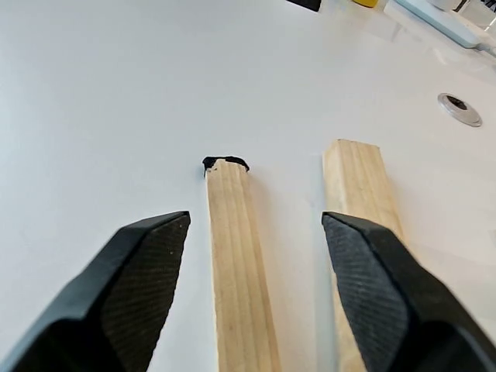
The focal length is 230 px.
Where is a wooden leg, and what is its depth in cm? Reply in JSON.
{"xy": [246, 345], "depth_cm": 10.0}
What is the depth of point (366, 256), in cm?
6.4
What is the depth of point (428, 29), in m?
0.479
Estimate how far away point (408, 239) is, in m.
0.162
